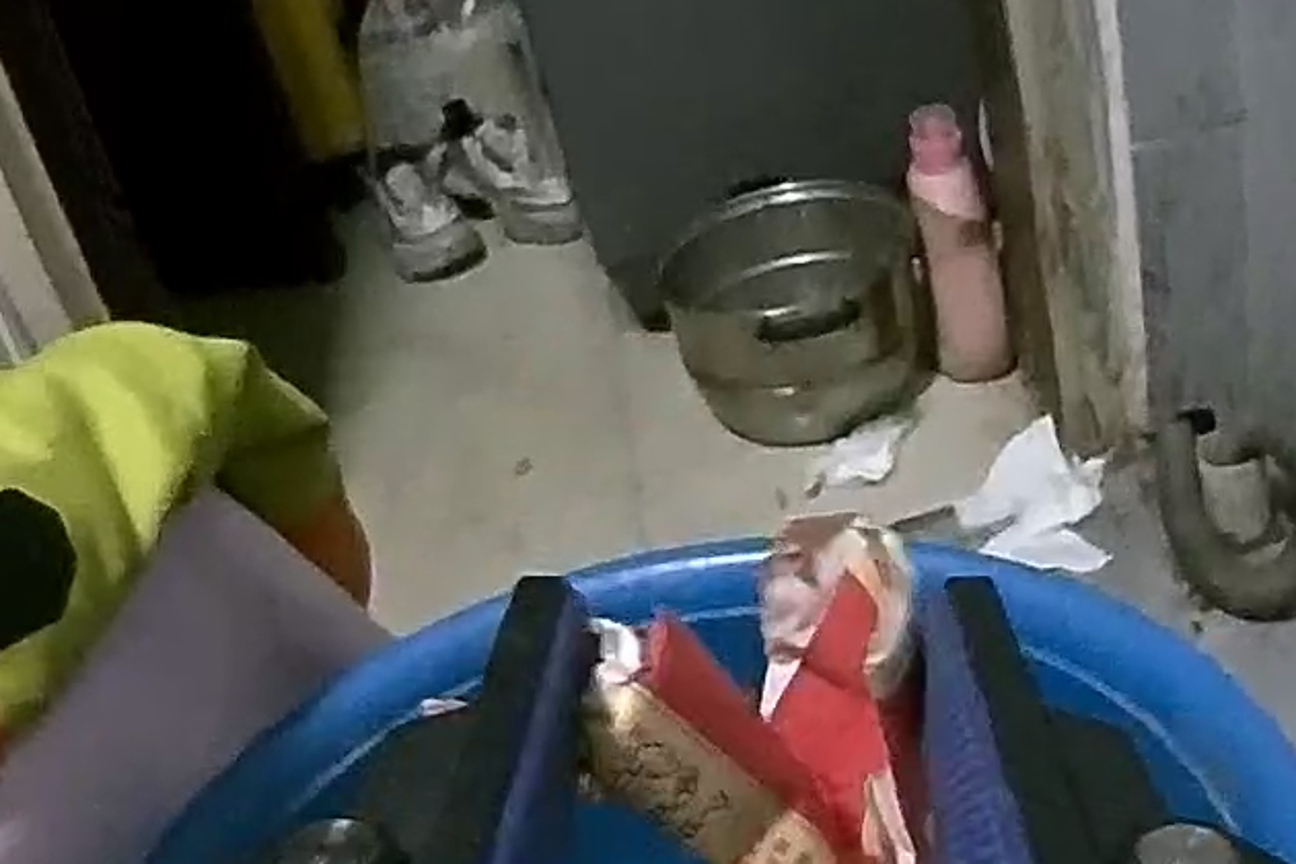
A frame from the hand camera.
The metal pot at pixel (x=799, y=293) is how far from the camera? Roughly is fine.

~41 inches

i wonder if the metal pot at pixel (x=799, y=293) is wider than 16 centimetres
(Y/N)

Y

